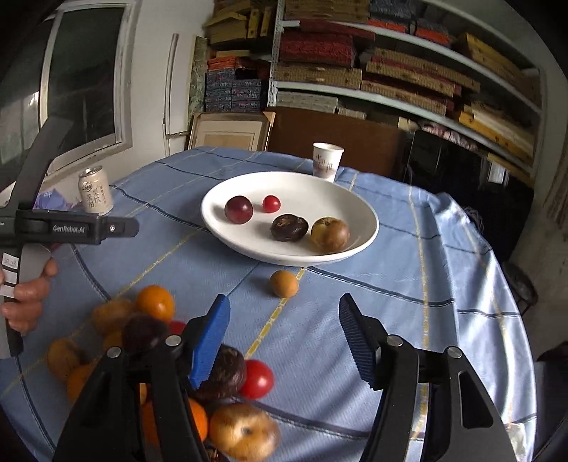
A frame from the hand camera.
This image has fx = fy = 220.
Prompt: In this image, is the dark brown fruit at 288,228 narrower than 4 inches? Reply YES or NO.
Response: YES

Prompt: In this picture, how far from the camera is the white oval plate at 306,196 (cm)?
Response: 39.8 centimetres

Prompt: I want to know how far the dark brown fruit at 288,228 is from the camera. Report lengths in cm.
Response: 27.0 centimetres

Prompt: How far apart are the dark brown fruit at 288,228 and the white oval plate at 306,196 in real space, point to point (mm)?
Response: 149 millimetres

